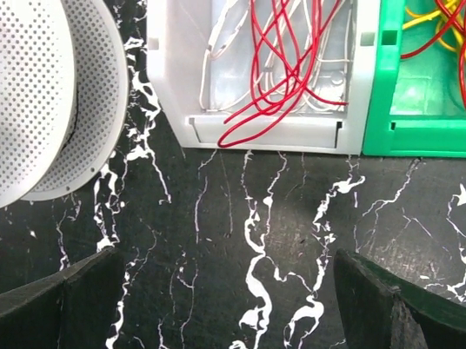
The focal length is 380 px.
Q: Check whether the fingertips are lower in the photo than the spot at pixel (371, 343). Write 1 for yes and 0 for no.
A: 0
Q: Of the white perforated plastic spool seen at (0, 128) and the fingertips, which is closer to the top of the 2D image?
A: the white perforated plastic spool seen at (0, 128)
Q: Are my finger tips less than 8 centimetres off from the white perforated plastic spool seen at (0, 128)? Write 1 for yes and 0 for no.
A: 0
